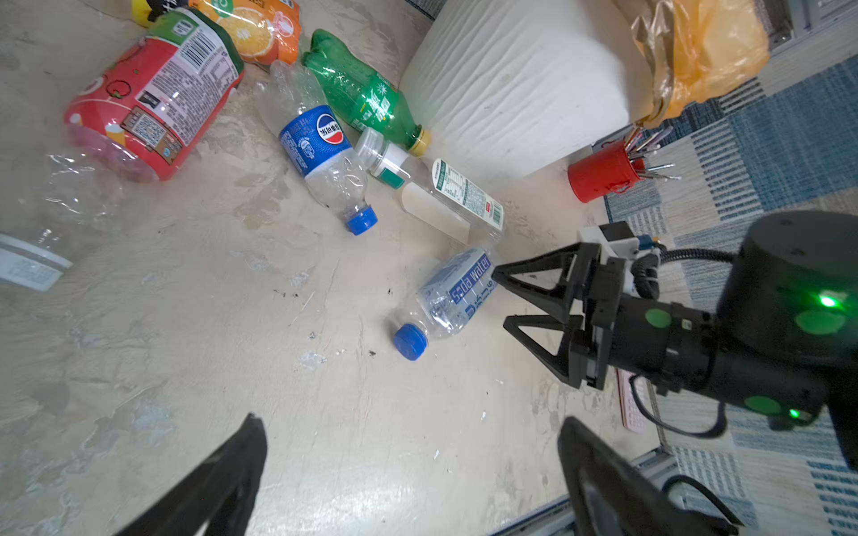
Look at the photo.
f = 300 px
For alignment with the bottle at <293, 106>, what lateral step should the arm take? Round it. That's 4 inches left.
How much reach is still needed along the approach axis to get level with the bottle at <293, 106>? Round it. The bottle at <293, 106> is 9 inches ahead.
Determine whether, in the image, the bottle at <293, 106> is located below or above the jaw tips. The bottle at <293, 106> appears above the jaw tips in the image.
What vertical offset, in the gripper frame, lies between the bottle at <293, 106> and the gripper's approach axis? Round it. Nudge it 3 inches up.
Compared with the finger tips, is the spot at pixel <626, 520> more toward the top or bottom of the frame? The spot at pixel <626, 520> is nearer the bottom of the frame than the finger tips.
